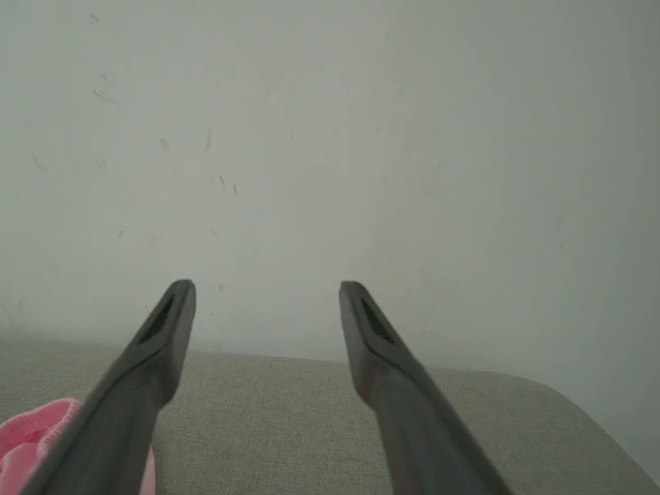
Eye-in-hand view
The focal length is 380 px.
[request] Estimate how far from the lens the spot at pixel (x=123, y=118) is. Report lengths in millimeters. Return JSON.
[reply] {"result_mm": 482}
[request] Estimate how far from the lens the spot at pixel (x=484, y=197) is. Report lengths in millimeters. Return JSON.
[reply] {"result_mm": 538}
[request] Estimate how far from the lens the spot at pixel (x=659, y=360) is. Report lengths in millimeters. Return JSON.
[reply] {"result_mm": 629}
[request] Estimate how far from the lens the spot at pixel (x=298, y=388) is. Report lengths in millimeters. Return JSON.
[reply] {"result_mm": 412}
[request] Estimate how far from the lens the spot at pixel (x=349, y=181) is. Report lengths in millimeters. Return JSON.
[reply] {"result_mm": 523}
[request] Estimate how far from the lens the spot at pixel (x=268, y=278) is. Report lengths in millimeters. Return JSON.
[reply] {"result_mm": 564}
